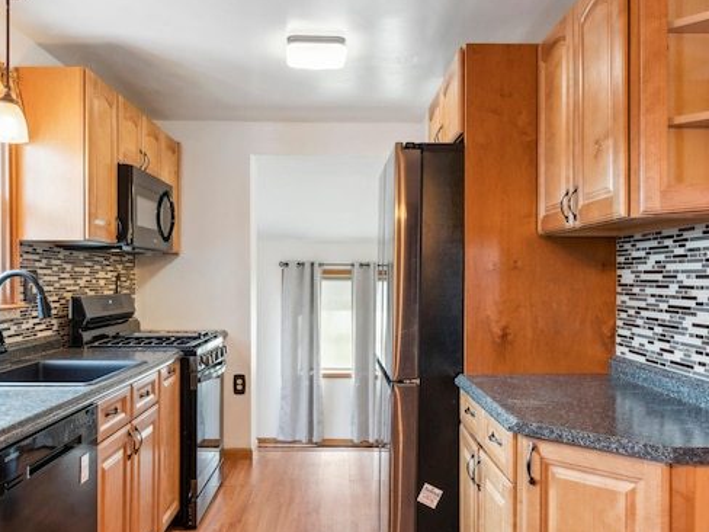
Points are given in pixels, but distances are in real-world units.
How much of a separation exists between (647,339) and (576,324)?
259 mm

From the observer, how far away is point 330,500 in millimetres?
2873

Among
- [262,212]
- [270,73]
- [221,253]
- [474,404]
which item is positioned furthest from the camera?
[262,212]

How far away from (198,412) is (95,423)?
3.18 feet

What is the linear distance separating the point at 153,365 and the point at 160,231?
42.5 inches

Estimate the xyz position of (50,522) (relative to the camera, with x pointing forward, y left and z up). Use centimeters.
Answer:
(140, 85, -72)

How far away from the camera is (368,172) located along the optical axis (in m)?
4.13

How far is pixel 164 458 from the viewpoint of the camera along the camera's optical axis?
2329 mm

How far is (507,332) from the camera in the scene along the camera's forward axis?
1.98 meters

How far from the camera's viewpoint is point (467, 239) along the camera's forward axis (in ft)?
6.50

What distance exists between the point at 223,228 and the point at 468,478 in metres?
2.36

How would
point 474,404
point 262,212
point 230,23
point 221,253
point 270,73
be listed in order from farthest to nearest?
1. point 262,212
2. point 221,253
3. point 270,73
4. point 230,23
5. point 474,404

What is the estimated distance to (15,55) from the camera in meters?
2.27

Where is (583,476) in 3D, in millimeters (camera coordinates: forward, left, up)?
(1273, -585, -537)

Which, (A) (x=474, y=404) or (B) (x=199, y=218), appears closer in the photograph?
(A) (x=474, y=404)

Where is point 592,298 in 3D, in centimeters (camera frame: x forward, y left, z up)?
(199, -94, -13)

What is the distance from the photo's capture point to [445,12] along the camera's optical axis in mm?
2089

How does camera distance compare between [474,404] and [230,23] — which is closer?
[474,404]

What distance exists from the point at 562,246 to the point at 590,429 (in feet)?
2.93

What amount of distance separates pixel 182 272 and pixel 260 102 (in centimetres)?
125

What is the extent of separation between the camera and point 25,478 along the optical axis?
4.22 ft

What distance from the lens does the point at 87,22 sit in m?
2.20
